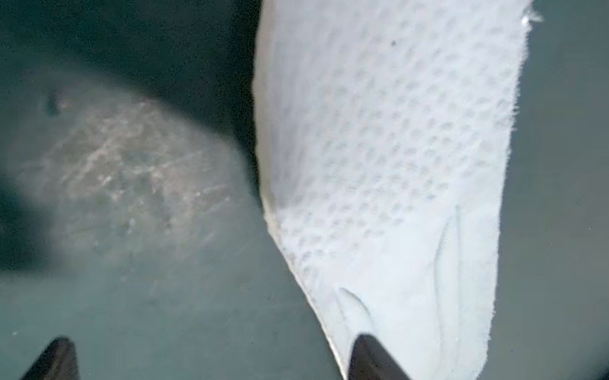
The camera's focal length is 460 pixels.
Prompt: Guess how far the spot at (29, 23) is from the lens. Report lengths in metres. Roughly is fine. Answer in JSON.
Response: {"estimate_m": 0.07}

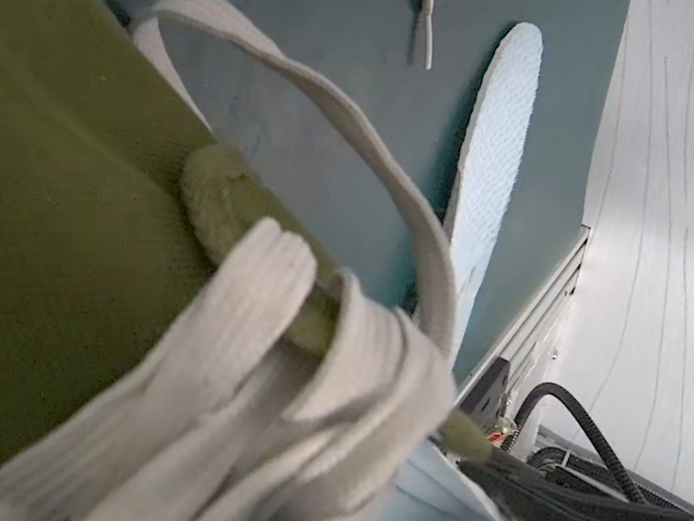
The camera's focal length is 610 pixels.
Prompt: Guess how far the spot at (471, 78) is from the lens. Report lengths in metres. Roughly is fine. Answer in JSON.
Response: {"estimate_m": 0.30}

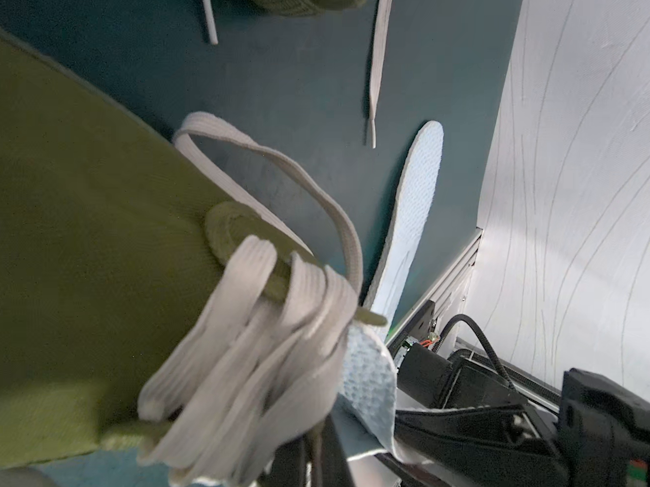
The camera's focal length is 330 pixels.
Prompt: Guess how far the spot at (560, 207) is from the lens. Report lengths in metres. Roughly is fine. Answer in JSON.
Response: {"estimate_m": 0.54}

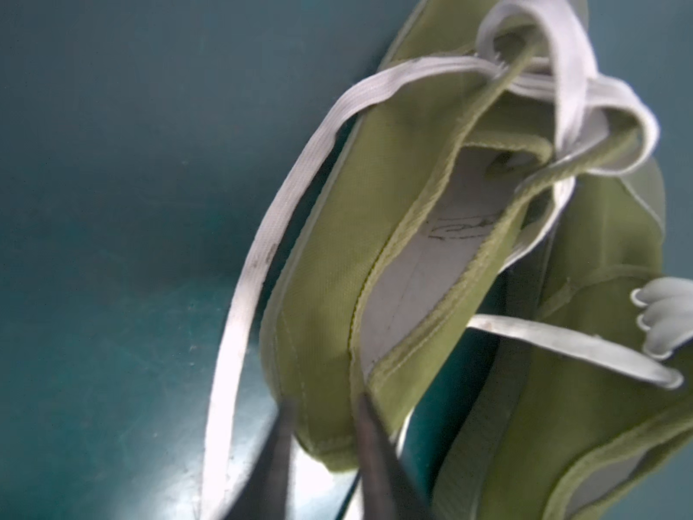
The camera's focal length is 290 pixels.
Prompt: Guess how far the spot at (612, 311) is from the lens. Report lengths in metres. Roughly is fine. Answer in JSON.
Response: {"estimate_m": 0.14}

